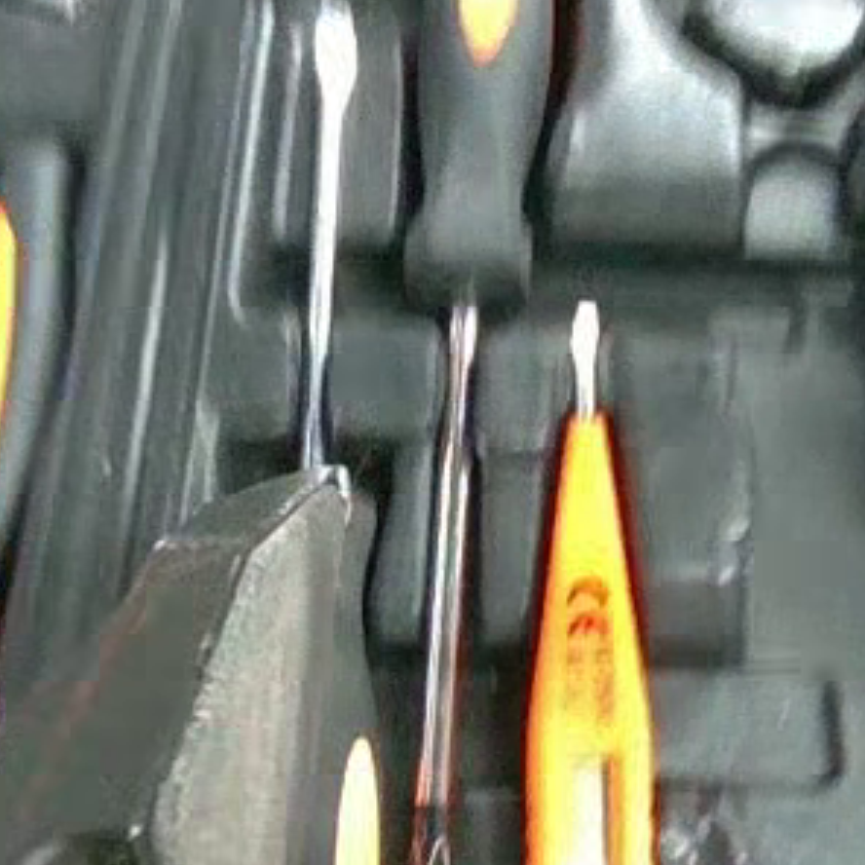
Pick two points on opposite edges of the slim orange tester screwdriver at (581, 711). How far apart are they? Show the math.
Physical size: about 1.3 cm
Edges: (530, 711), (647, 711)
Size in pixels = 647 - 530 = 117 px
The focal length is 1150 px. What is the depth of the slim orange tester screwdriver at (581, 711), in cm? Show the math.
Distance from the camera = focal length * physical size / size in pixels = 1150 * 1.3 / 117 = 12.8 cm
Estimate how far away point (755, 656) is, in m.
0.140
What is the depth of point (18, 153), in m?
0.149
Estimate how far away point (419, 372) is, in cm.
14.9
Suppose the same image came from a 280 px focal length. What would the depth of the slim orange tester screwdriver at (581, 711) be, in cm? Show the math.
Distance from the camera = focal length * physical size / size in pixels = 280 * 1.3 / 117 = 3.1 cm
